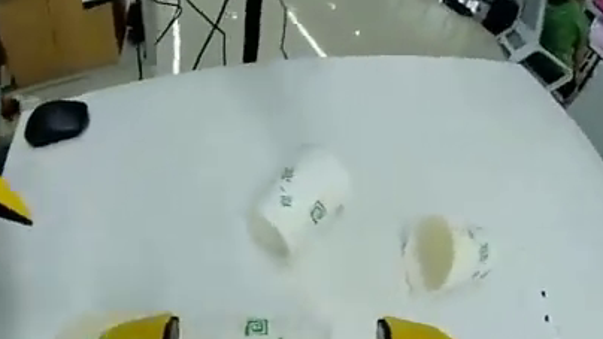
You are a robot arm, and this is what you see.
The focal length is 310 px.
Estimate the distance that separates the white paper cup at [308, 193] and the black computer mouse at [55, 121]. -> 0.326 m
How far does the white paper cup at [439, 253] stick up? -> 0.073 m
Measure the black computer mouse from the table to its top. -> 0.026 m
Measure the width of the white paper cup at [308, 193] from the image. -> 0.058 m
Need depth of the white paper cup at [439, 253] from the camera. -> 0.240 m
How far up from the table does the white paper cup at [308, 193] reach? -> 0.065 m
